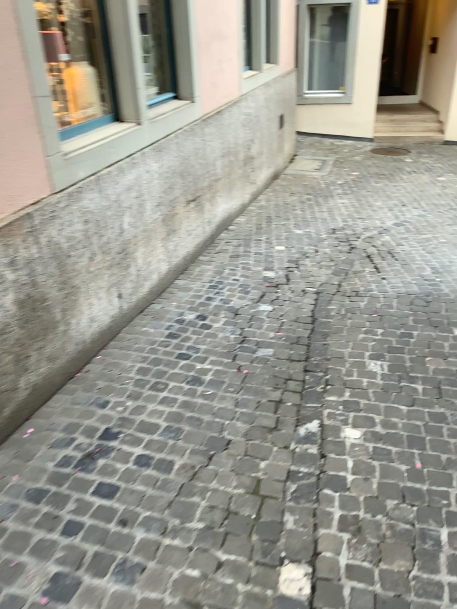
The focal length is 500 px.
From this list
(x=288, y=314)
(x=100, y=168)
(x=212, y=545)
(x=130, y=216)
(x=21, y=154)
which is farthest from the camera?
(x=288, y=314)

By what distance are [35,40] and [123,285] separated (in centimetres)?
147

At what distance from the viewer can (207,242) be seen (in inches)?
185

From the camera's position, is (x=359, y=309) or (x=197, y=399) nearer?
(x=197, y=399)

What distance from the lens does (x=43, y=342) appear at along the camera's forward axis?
2.47 meters

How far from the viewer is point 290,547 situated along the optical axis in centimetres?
177

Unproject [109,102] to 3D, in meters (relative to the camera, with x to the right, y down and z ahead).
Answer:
(-0.77, -1.27, 3.27)

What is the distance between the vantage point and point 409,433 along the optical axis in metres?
2.31

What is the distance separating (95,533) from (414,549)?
1125 millimetres

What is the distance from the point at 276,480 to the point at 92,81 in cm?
263

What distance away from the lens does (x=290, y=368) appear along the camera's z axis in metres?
2.87

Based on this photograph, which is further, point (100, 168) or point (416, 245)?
point (416, 245)

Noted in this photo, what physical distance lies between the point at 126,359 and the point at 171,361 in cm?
27

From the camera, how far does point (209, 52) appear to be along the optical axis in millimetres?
4242

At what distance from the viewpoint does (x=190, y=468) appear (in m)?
2.13

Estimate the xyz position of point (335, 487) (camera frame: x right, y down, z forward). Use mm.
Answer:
(436, 765, 2029)

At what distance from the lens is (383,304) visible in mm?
3641

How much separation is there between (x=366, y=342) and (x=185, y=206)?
6.27 ft

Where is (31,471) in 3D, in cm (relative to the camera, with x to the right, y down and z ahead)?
(-81, 71, 208)

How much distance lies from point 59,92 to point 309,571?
2893mm

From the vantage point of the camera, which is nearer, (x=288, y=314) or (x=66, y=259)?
(x=66, y=259)

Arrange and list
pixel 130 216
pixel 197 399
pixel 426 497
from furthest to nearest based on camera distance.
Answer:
pixel 130 216, pixel 197 399, pixel 426 497

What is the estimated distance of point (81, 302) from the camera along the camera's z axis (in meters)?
2.77
